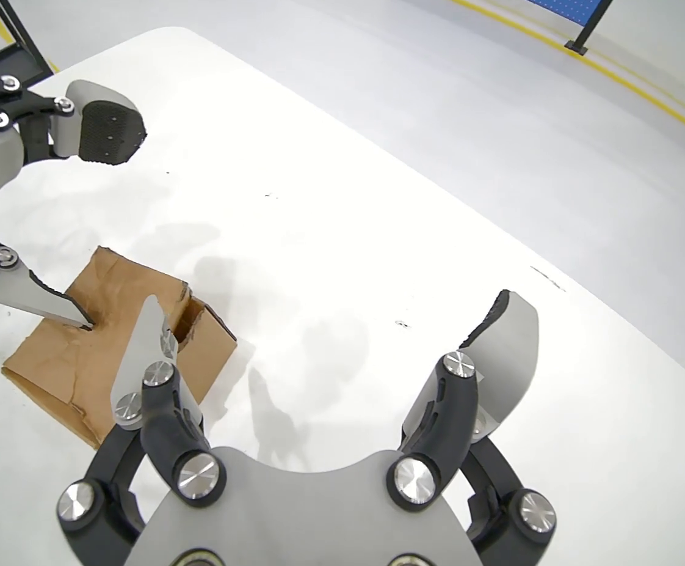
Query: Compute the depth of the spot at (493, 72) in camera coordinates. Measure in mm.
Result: That's 1559 mm.
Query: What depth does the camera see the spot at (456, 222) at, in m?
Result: Maybe 0.294 m.
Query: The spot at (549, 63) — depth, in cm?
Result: It's 166.7 cm away.
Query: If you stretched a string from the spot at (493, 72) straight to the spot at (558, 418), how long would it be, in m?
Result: Around 1.922 m, point to point.
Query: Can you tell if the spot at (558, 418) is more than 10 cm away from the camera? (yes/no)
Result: yes
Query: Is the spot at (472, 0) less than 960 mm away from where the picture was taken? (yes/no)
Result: no
